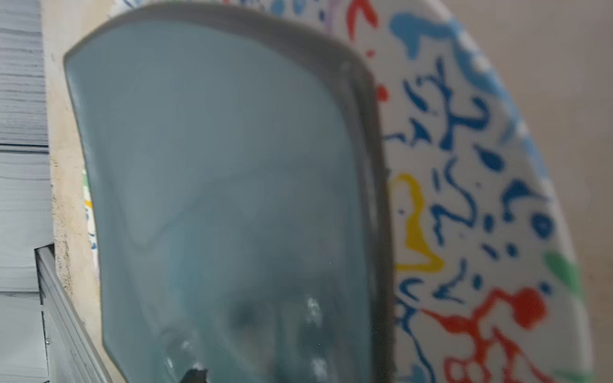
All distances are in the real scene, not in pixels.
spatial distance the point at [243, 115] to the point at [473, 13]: 2.1 inches
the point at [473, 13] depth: 2.7 inches
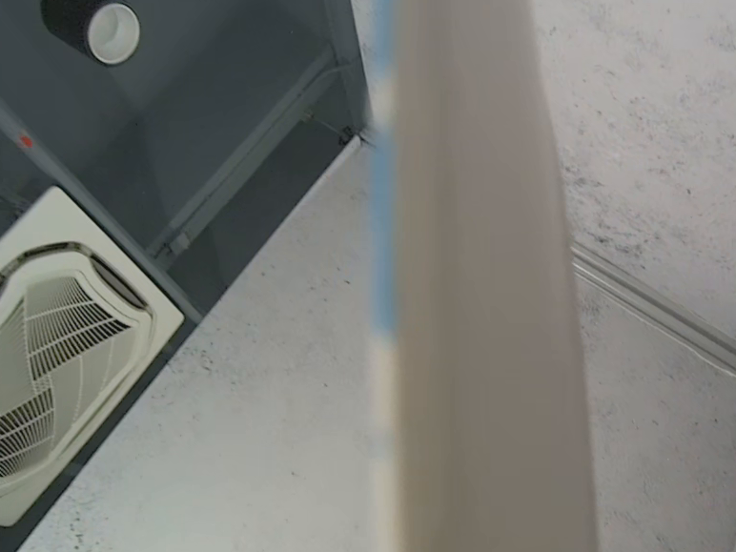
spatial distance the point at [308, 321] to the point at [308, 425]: 4.6 inches
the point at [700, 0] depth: 18.1 inches
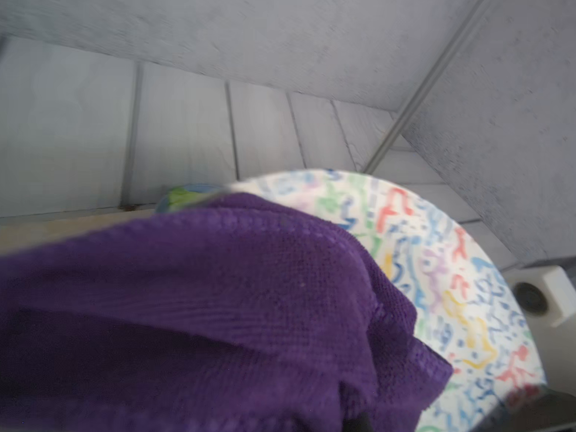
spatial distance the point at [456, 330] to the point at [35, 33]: 19.3 inches
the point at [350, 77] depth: 22.0 inches
